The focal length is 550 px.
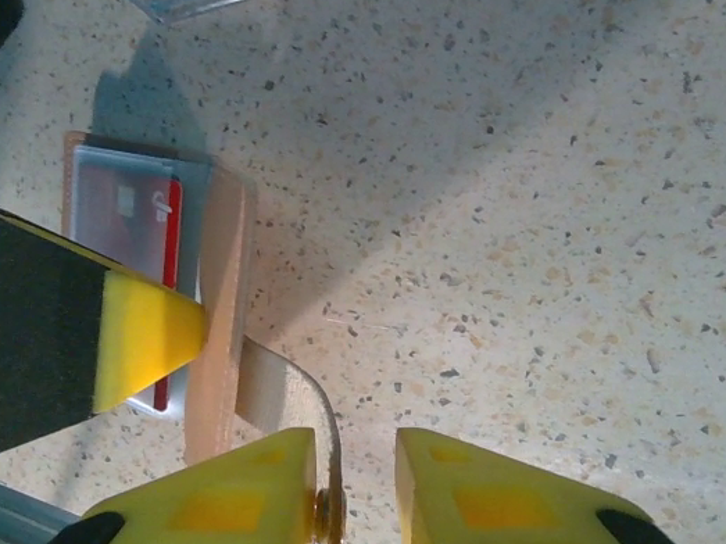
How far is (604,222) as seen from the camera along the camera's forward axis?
141 mm

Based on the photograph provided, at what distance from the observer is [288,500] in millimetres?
67

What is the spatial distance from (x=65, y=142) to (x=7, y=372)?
145mm

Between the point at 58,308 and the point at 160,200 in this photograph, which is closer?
the point at 58,308

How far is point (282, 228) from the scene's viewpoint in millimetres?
186

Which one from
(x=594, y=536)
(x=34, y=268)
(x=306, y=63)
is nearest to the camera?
(x=594, y=536)

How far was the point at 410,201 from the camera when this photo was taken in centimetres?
16.4

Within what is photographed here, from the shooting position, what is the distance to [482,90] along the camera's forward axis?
0.494 ft

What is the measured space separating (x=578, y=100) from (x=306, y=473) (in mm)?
115

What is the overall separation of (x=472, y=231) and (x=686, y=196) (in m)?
0.053

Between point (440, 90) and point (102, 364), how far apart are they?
116mm

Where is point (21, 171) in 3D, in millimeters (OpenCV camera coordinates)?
(-160, -47, 247)

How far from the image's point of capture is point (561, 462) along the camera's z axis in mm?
155

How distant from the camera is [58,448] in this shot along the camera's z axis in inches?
10.25

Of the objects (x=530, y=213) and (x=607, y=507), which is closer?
(x=607, y=507)

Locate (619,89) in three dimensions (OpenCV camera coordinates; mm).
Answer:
(64, -46, 136)

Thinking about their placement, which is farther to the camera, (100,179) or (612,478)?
(100,179)

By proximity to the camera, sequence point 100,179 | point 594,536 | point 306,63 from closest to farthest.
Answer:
point 594,536 → point 306,63 → point 100,179

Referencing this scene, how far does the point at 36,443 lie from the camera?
0.882 ft

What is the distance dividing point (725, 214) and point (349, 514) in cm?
14.6

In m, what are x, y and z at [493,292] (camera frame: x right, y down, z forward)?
(0.037, 0.006, 0.157)

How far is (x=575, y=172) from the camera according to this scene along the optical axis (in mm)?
143

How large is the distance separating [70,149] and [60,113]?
1.7cm
